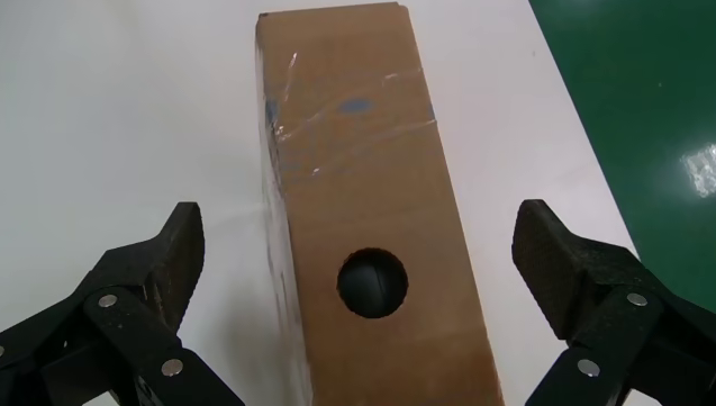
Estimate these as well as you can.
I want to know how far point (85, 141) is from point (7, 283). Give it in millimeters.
114 millimeters
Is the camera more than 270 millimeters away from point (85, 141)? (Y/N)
Y
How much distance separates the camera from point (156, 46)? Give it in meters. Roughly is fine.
0.38 meters
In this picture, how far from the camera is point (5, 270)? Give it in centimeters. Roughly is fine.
33 centimeters
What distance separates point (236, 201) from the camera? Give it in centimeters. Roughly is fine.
36 centimeters
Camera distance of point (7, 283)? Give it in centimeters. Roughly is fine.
32 centimeters
